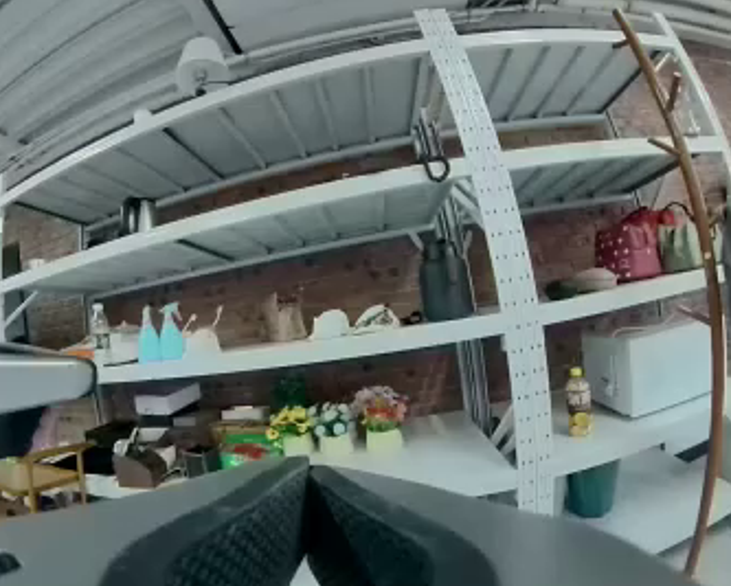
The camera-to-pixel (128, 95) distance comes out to 150 centimeters.
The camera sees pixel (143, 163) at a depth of 117 centimeters.
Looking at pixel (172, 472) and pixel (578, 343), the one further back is pixel (578, 343).
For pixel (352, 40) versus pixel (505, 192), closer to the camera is pixel (505, 192).
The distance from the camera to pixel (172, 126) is 100 centimeters.
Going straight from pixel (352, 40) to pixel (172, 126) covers 106 centimeters.
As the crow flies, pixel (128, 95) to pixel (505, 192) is 208 centimeters.
